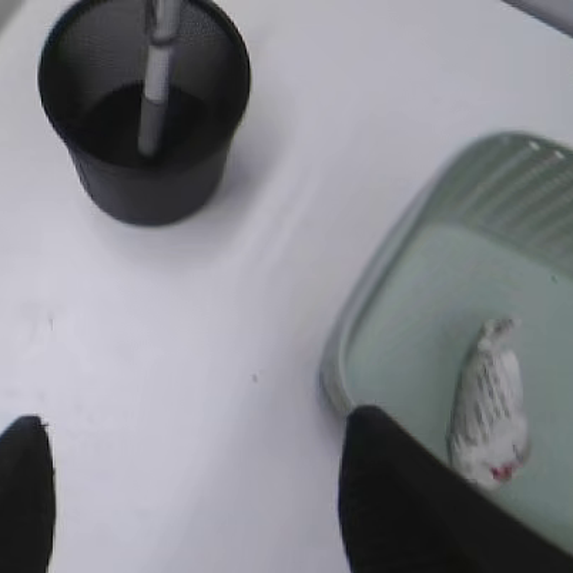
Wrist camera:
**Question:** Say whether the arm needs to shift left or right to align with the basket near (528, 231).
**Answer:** right

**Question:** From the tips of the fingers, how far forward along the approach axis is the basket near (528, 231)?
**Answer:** about 9.2 inches

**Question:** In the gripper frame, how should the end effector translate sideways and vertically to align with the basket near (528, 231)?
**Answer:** 6.6 inches right and 1.3 inches down

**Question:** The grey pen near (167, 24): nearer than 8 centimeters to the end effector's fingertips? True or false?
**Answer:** false

